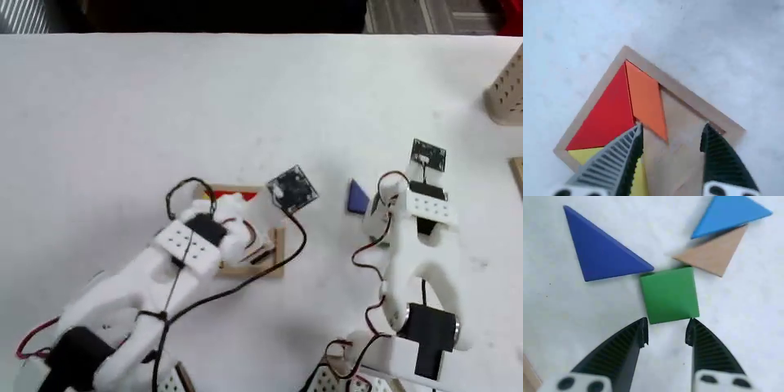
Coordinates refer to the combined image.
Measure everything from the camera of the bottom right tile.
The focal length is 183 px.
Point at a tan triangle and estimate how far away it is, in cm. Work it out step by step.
Position in the image: (715, 253)
Edges: (709, 240), (723, 274)
Apparent size = √((723 − 709)² + (274 − 240)²) = 37 px
Actual size ≈ 2.3 cm
Depth = focal length × actual size / apparent size = 183 × 2.3 / 37 = 11.4 cm
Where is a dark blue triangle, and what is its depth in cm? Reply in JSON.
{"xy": [601, 248], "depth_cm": 11.5}
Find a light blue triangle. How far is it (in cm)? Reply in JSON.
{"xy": [729, 214], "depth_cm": 10.2}
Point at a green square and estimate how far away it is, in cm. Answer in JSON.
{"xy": [669, 294], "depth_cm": 12.2}
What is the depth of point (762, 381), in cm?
14.8
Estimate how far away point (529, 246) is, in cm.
12.7
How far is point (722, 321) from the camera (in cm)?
13.4
